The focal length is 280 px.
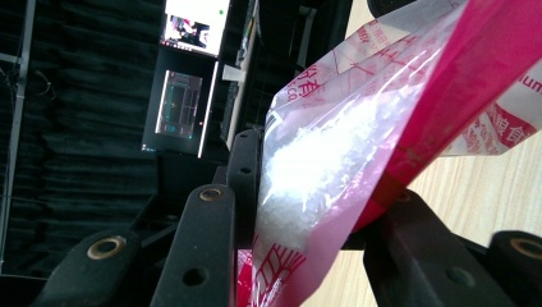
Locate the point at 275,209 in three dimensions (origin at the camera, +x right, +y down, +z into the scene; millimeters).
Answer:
(1, 16, 79)

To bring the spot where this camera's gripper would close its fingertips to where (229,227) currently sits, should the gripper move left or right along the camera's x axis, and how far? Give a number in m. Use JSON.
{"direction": "left", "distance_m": 0.019}

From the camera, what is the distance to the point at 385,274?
0.228 feet

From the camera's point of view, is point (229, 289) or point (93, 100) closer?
point (229, 289)

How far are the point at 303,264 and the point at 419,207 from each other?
0.113 feet

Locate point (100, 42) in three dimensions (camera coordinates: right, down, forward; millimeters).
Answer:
(-1153, -749, 1860)

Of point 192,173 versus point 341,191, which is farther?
point 192,173

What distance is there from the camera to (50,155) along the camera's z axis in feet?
6.270

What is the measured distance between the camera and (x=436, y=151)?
62 mm

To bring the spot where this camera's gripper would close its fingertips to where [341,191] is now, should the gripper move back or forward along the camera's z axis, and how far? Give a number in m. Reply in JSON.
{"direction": "back", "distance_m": 0.045}

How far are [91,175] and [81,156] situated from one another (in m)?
0.151

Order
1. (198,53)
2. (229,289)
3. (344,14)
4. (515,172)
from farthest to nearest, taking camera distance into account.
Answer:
(198,53) → (344,14) → (515,172) → (229,289)

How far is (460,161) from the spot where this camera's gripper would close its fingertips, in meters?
0.222

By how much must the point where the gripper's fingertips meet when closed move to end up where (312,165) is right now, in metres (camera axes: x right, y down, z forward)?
(0.002, -0.004, -0.038)

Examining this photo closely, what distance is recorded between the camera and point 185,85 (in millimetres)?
1607

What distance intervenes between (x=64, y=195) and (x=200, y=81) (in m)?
1.319

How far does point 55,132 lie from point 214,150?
3.779ft

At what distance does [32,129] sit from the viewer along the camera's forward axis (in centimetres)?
187.4

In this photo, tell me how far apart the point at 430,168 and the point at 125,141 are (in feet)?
6.791

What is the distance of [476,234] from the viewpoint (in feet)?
0.763

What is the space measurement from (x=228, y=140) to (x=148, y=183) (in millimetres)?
956

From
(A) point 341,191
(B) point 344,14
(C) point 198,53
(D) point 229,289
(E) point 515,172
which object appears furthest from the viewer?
(C) point 198,53

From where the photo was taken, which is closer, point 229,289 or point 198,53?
point 229,289

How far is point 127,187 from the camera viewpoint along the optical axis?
201.2 centimetres

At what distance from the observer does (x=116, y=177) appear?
6.542 feet

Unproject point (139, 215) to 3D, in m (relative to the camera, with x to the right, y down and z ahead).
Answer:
(-0.772, 0.364, 1.629)

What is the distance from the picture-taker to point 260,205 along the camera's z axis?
0.270 ft
